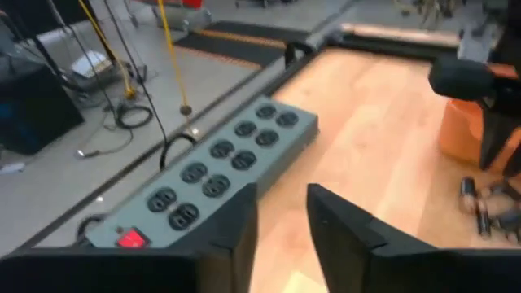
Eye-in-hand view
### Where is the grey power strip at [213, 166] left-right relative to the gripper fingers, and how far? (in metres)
About 0.074 metres left, I think.

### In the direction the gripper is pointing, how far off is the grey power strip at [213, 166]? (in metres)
The grey power strip at [213, 166]: 0.214 metres.

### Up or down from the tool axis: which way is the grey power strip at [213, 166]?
The gripper should go down.

